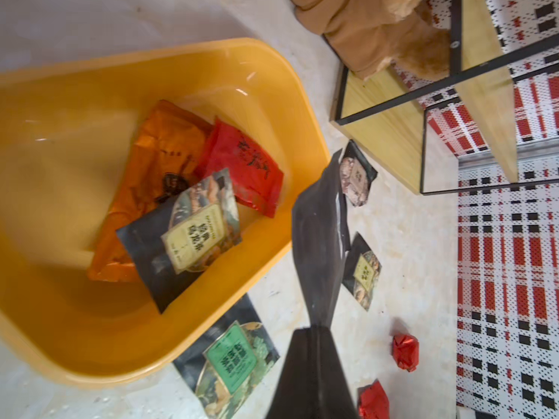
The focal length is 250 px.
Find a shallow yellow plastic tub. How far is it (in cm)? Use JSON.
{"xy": [42, 126], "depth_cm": 16.1}
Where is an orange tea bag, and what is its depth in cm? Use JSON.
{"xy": [167, 148], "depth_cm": 20.0}
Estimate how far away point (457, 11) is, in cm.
27.1
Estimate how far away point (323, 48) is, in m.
0.377
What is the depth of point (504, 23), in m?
0.428
